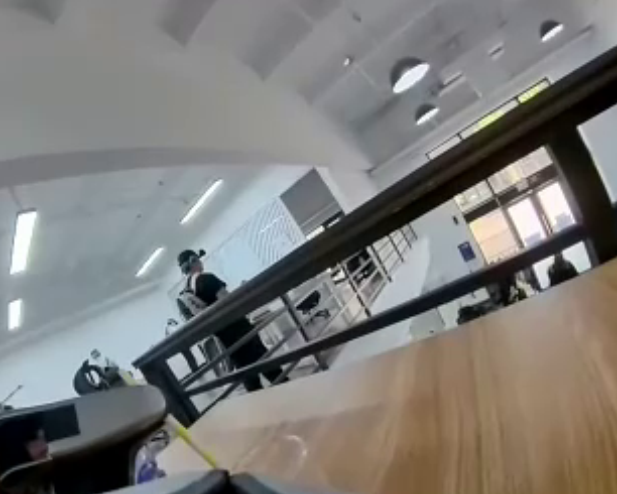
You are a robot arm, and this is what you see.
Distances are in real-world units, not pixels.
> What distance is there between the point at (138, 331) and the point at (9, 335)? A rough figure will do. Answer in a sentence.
My estimate is 2.6 metres.
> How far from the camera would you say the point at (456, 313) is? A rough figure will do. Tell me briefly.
7.3 metres, roughly.
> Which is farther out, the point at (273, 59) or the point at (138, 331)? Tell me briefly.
The point at (138, 331).
